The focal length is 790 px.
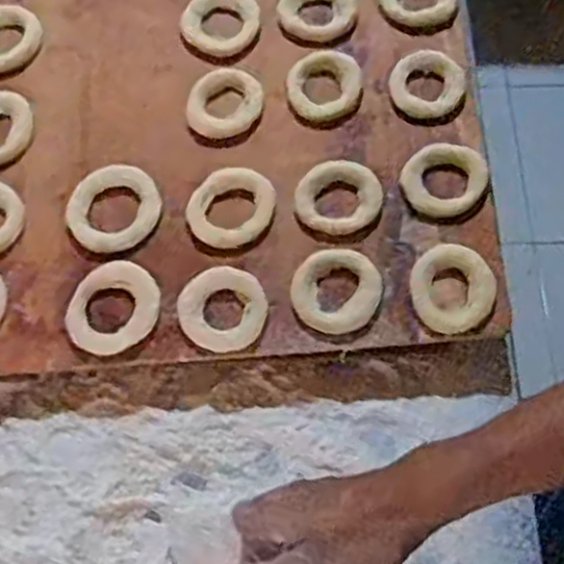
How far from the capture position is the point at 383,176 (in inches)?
23.51

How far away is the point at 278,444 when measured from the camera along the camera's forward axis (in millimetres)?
561

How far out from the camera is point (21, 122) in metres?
0.635

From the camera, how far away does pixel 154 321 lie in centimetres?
56.5

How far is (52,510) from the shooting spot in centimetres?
54.5

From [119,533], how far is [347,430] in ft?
0.545

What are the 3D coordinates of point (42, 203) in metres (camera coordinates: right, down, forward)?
(-0.180, -0.060, 0.610)

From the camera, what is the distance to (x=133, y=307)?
0.567 metres

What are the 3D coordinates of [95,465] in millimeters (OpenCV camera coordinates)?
(-127, 126, 560)

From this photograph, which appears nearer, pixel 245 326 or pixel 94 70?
pixel 245 326

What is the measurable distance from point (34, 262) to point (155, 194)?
3.92 inches

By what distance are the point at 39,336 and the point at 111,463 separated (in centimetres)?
10.3

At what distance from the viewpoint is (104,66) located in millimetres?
666

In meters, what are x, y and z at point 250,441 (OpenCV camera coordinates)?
(-0.022, 0.112, 0.563)

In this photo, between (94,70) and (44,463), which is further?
(94,70)

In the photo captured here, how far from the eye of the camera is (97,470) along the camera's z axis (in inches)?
21.98

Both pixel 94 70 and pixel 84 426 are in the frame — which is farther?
pixel 94 70

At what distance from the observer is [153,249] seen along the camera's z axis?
0.581 metres

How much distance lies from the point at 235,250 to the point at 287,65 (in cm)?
17.3

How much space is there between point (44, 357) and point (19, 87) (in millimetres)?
229

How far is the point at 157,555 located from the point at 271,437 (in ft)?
0.345
